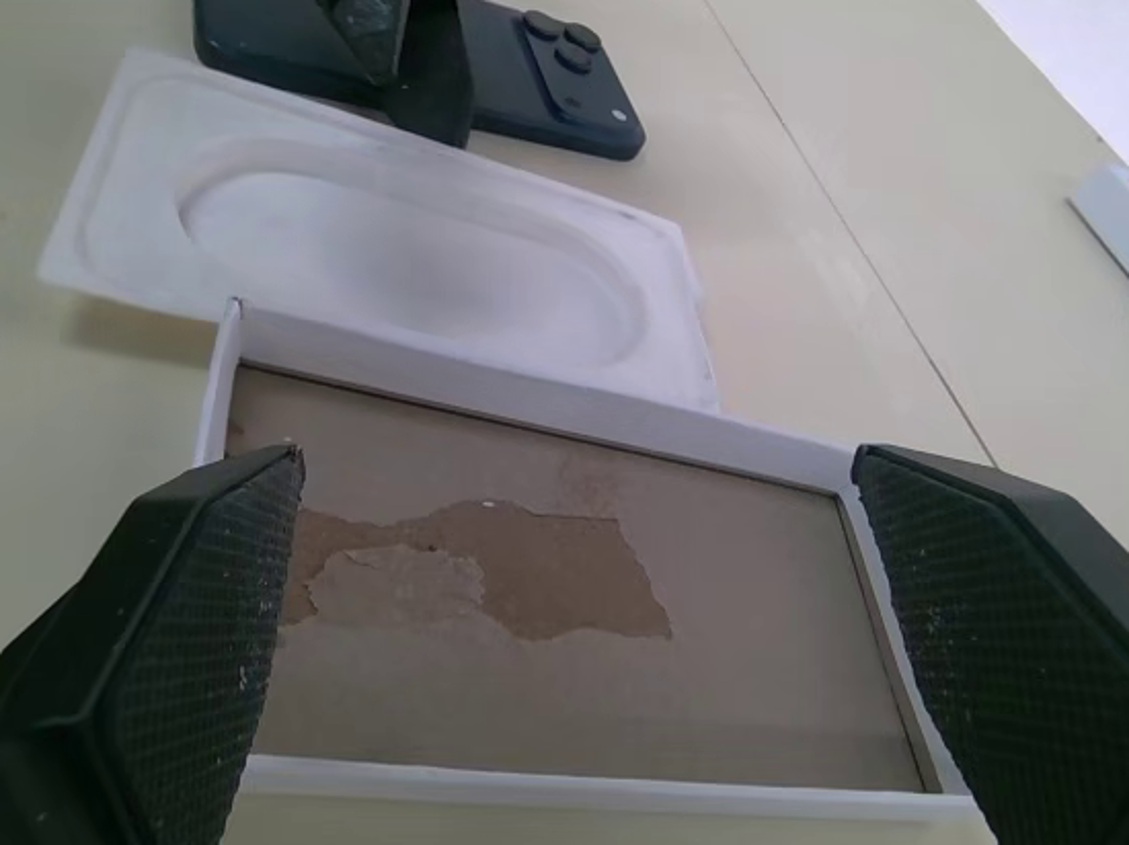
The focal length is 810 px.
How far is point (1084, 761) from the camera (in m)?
0.063
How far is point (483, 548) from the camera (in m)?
0.192
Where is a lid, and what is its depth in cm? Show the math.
Position in the image: (220, 187)
Endpoints: (83, 163), (699, 325)
Size in pixels = sqrt((699 - 83)**2 + (325 - 163)**2) = 637 px
Real size ~ 18.4 cm
Distance = focal length * real size / size in pixels = 810 * 18.4 / 637 = 23.4 cm
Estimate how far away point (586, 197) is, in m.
0.279
